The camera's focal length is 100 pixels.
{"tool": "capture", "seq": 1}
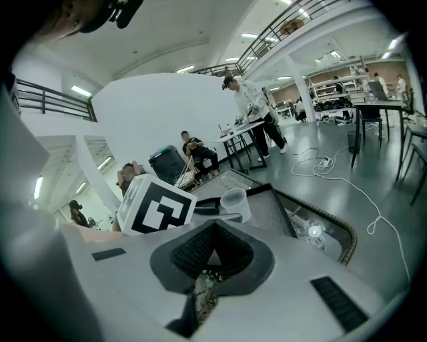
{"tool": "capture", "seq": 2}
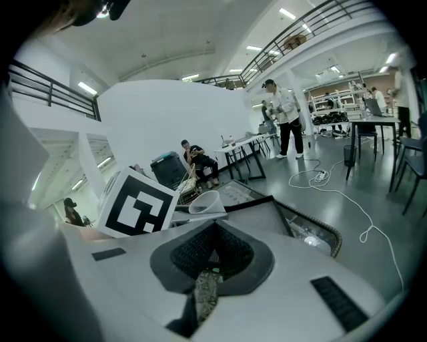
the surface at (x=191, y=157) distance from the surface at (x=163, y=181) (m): 0.9
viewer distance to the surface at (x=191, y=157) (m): 2.4
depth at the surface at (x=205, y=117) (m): 2.5
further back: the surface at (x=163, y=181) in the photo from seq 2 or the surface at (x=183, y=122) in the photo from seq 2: surface at (x=183, y=122) in the photo from seq 2
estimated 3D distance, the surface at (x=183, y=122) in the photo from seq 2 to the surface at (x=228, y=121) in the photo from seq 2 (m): 1.3
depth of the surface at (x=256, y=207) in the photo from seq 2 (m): 0.4
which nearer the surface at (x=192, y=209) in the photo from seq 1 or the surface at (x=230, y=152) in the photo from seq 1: surface at (x=192, y=209) in the photo from seq 1
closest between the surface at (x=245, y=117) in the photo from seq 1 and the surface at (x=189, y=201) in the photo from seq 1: surface at (x=189, y=201) in the photo from seq 1
